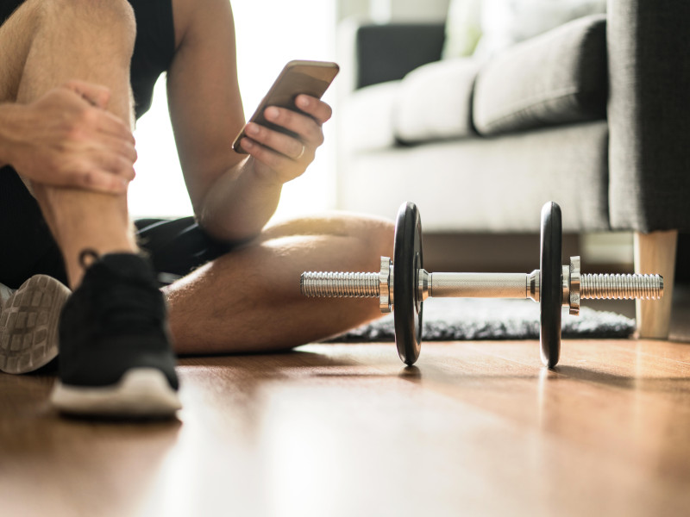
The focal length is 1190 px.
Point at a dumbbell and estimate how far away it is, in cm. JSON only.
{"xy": [424, 284], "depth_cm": 127.0}
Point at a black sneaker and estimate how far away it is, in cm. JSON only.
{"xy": [116, 343], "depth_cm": 95.5}
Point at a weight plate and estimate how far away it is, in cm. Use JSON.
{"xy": [551, 284], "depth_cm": 118.6}
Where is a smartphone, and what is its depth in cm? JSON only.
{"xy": [290, 90], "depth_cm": 127.1}
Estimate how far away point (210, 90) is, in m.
1.528
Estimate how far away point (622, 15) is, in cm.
159.7
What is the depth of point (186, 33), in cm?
150.2
